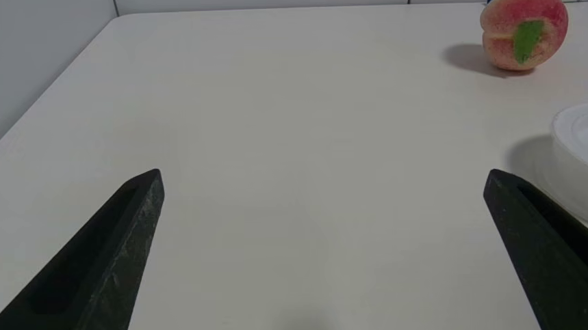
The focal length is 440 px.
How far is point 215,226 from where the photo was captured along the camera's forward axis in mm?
280

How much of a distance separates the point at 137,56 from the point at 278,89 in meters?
0.18

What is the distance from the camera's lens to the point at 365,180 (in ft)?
1.02

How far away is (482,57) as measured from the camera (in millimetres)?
467

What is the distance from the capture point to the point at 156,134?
0.37 meters

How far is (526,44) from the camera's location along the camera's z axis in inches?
15.77

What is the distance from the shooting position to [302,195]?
0.988 ft

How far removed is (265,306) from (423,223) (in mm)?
113

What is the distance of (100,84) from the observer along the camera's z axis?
44.4cm

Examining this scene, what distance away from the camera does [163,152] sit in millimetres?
347

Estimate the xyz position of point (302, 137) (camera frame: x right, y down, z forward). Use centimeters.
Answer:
(0.7, -2.2, 35.8)

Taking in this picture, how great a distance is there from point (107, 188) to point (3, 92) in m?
0.17

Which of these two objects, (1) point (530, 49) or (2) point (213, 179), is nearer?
(2) point (213, 179)

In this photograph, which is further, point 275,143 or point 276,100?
point 276,100

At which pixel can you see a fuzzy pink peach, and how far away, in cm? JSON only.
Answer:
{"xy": [524, 29], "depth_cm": 39.7}

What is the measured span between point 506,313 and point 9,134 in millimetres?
399

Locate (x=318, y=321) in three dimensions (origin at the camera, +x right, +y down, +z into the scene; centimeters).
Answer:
(1.3, 8.0, 22.2)

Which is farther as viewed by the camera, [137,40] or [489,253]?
[137,40]
